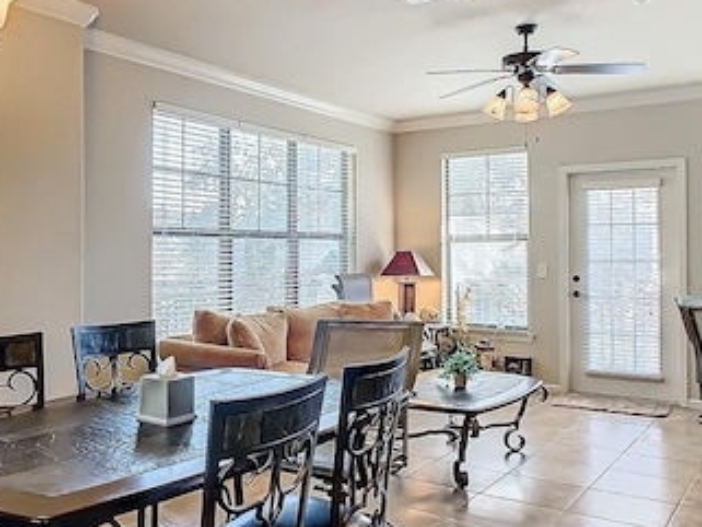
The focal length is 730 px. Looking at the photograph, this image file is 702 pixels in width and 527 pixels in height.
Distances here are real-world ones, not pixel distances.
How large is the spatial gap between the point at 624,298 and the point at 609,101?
178cm

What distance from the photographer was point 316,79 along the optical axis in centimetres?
591

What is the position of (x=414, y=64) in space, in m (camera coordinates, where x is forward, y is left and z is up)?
(5.54, -0.45, 1.48)

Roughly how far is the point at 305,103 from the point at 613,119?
278 centimetres

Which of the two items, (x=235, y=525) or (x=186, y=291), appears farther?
(x=186, y=291)

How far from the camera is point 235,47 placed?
4.92 m

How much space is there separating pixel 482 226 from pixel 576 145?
46.3 inches

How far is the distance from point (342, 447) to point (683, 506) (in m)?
2.82

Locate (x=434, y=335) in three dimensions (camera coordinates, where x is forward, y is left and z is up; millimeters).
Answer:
(7120, -750, -674)

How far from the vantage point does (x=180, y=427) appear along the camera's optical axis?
232cm

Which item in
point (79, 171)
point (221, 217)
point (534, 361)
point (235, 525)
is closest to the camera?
point (235, 525)

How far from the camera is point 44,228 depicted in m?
3.78

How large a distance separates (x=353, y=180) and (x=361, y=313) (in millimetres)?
1695

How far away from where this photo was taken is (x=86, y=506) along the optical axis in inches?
61.7

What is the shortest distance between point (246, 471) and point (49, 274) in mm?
2523

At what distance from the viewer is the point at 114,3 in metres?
3.94

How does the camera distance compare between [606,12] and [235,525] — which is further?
[606,12]

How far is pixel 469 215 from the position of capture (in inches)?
306

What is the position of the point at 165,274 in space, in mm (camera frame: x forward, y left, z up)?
(5166, 1354, -76)

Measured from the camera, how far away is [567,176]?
723 cm

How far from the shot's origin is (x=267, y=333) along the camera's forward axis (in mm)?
5387

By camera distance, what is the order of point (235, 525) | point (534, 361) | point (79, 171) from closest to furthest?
point (235, 525) → point (79, 171) → point (534, 361)

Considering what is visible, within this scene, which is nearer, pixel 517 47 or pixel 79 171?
pixel 79 171
